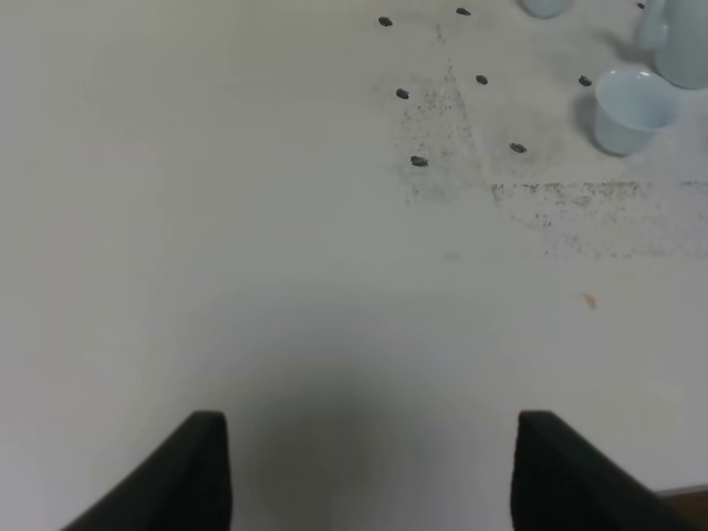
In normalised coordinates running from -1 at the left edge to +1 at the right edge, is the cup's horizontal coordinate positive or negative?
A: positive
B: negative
A
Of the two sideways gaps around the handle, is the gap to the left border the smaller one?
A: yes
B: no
B
